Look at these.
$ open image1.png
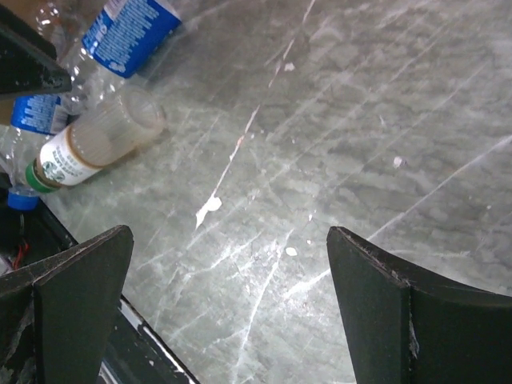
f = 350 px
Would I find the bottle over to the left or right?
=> left
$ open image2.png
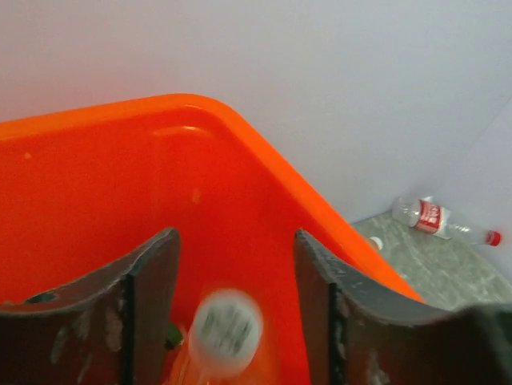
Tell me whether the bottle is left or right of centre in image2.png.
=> right
